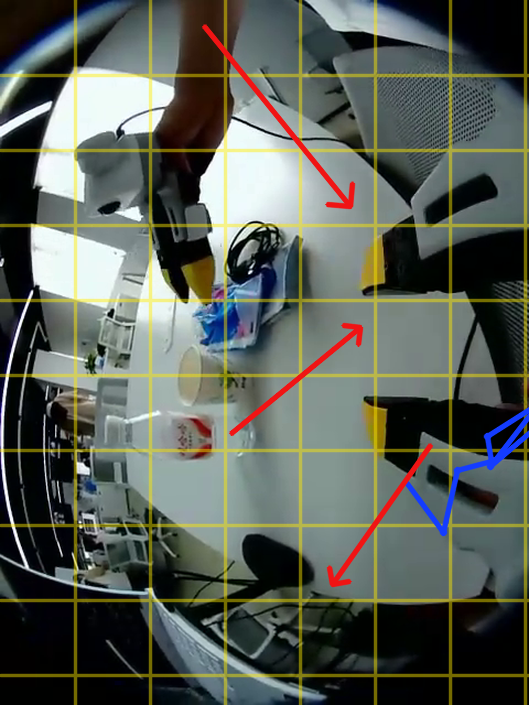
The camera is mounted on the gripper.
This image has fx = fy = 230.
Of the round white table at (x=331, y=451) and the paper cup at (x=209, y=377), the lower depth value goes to the round white table.
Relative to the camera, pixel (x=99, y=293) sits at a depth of 358.1 centimetres.
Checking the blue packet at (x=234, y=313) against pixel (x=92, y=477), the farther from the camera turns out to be pixel (x=92, y=477).
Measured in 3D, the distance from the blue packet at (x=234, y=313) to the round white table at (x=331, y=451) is 20.2 centimetres.
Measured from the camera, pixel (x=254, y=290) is 29.0 centimetres away.
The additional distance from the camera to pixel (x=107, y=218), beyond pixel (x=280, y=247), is 196.7 centimetres.
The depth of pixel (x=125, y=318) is 310.5 centimetres.
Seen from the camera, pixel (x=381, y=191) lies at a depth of 20.2 centimetres.
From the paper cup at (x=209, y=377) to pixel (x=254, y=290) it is 12.1 centimetres.
